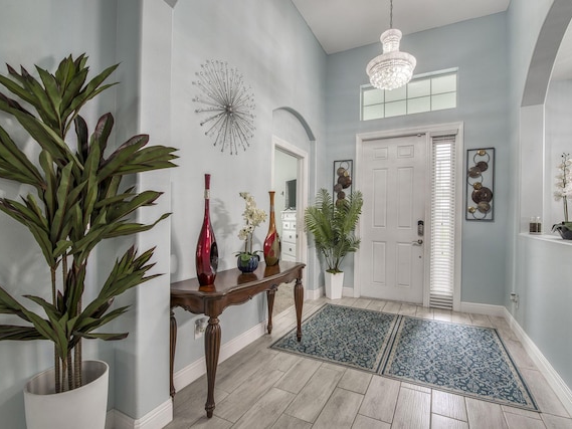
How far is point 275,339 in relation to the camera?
9.36ft

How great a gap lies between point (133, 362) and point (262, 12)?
10.6 feet

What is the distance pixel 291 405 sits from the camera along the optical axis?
1.86m

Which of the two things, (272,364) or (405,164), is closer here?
(272,364)

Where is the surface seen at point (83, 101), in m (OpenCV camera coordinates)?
(-0.85, -0.48, 1.26)

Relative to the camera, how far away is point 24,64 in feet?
4.40

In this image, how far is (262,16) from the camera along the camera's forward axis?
118 inches

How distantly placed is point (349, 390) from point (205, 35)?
2818 mm

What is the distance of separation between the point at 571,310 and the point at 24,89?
310cm

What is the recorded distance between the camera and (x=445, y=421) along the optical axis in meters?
1.70

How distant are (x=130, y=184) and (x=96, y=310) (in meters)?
0.67

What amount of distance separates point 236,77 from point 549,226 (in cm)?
461

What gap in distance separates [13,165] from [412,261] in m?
4.08

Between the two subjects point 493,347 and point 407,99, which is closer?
point 493,347

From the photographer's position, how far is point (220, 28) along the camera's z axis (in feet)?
7.90

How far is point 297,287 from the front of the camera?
2.77 meters

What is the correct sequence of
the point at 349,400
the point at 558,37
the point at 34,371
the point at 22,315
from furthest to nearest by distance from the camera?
the point at 558,37
the point at 349,400
the point at 34,371
the point at 22,315

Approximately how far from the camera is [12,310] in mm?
1097

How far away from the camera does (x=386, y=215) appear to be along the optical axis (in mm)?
4159

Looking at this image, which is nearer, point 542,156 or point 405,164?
point 542,156

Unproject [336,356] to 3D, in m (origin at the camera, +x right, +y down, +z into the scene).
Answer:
(0.44, 1.22, 2.49)

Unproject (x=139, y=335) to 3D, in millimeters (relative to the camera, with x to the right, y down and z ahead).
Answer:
(-774, 638, 1569)

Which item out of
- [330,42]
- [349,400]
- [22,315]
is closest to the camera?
[22,315]
